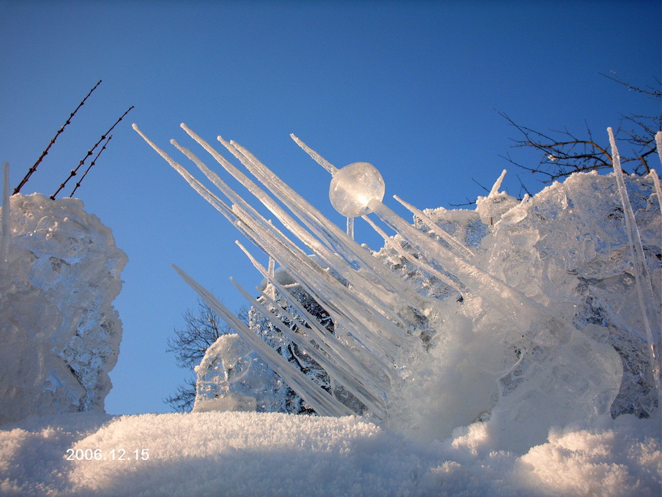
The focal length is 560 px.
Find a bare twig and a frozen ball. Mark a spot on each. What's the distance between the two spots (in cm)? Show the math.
Bare twig: at (53, 142), depth ≈ 106.8 cm
Frozen ball: at (355, 189), depth ≈ 94.0 cm
Offset across the image ≈ 58.3 cm
Depth offset = 106.8 - 94.0 = 12.8 cm
Total distance = √(offset across the image² + depth offset²) = √(58.3² + 12.8²) = 59.7 cm
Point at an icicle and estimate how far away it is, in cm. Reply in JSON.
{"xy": [329, 233], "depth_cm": 96.9}
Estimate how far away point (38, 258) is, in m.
1.031
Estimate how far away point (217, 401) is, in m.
1.344
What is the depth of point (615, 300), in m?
0.861
